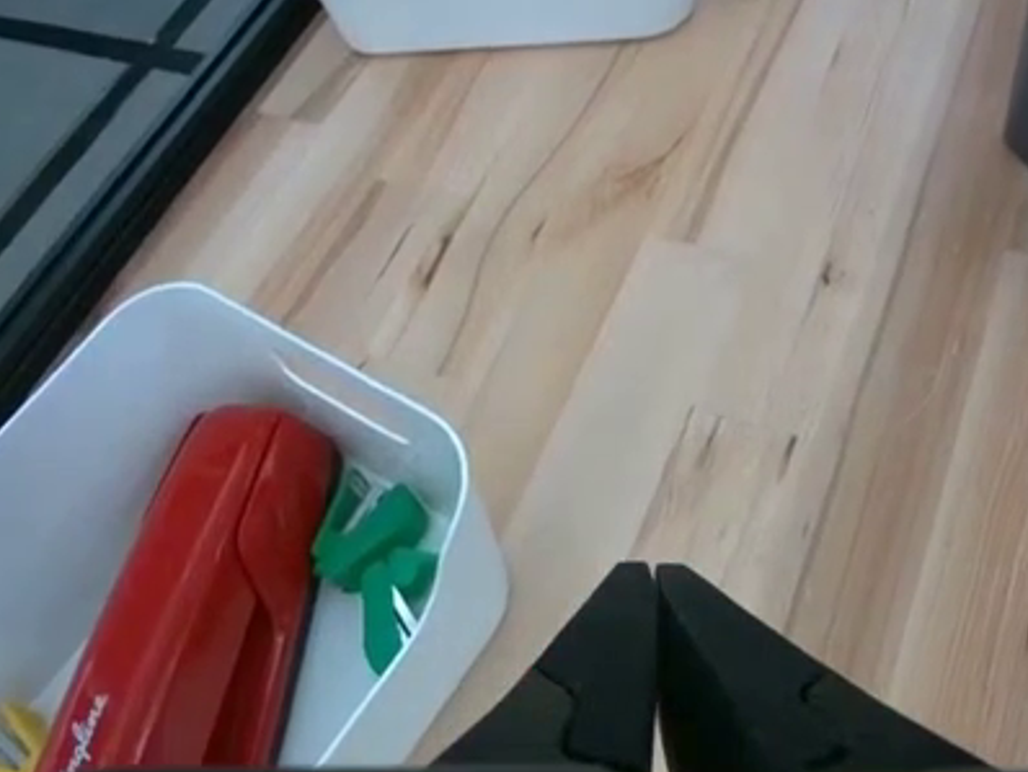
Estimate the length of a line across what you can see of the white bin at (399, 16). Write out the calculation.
True size ~ 16.9 cm
Edges: (331, 16), (685, 16)
Size in the image = 685 - 331 = 354 px
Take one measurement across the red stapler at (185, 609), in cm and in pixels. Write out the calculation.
True size ~ 5.9 cm
Edges: (117, 580), (297, 657)
Size in the image = sqrt((297 - 117)**2 + (657 - 580)**2) = 196 px
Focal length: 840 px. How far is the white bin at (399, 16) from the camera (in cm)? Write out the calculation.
Depth = focal length * true size / size in the image = 840 * 16.9 / 354 = 40.1 cm
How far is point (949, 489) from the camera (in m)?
0.268
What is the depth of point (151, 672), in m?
0.222
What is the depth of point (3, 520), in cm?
24.8
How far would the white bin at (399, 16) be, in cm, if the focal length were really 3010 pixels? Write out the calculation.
Depth = focal length * true size / size in the image = 3010 * 16.9 / 354 = 143.7 cm
